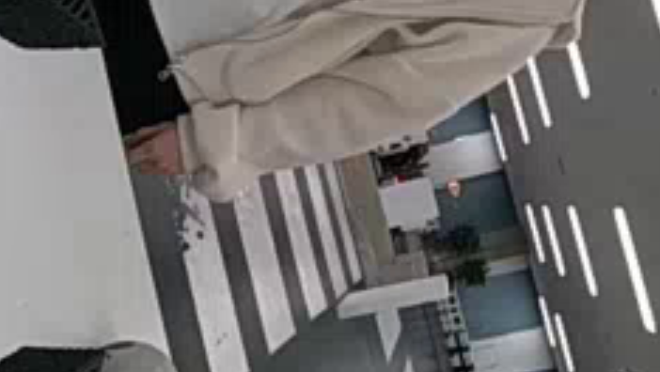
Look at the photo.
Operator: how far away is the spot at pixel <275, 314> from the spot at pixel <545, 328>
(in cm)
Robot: That's roughly 1178.5 centimetres.
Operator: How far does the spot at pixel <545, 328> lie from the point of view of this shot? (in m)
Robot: Roughly 13.748 metres.
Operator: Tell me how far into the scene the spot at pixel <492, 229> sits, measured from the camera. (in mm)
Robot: Close to 14200 millimetres.
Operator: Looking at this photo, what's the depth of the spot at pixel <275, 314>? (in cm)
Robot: Somewhere near 343.6 centimetres.
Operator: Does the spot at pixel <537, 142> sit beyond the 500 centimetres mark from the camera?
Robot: yes
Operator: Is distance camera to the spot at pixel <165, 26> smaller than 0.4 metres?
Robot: no
